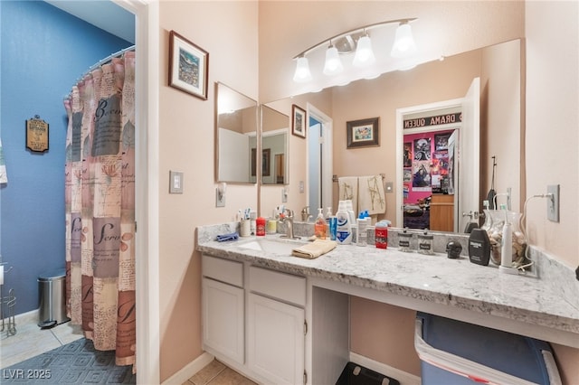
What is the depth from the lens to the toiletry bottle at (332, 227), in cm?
152.3
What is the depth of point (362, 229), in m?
1.414
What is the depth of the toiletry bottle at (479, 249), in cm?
104.9
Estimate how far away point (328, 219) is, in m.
1.629
